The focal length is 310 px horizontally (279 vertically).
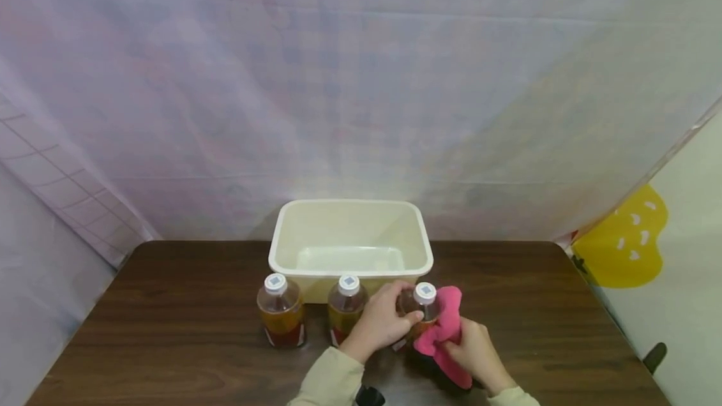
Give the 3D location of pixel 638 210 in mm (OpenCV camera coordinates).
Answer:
(534, 17, 589)

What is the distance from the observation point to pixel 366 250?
705 millimetres

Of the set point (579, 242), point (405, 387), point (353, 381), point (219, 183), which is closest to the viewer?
point (353, 381)

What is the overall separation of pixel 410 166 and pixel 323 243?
0.281 meters

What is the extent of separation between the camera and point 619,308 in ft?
1.982

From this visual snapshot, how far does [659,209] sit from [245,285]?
2.597 ft

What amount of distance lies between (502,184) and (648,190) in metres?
0.271

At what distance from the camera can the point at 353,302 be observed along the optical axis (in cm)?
46.9

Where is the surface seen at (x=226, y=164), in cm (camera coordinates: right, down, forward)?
(-22.9, -7.3, 54.2)

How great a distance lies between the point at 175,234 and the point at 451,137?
618 mm

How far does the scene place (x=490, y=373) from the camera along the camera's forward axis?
1.328 ft

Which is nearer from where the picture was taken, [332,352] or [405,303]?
[332,352]

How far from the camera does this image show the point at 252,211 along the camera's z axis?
0.662 m

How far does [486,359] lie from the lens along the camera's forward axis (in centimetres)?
41.5

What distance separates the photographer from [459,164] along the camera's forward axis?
541mm

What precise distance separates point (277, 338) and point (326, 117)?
0.407 m

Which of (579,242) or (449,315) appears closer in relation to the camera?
(449,315)

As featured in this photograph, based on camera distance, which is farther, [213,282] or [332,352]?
[213,282]

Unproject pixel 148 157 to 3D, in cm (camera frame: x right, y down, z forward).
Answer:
(-33.9, -8.1, 51.0)

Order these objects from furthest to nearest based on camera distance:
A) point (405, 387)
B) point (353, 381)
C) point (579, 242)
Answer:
point (579, 242) → point (405, 387) → point (353, 381)

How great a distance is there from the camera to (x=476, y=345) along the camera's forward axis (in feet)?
1.400

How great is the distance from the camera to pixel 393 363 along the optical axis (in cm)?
53.6

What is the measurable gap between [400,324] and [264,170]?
14.35 inches
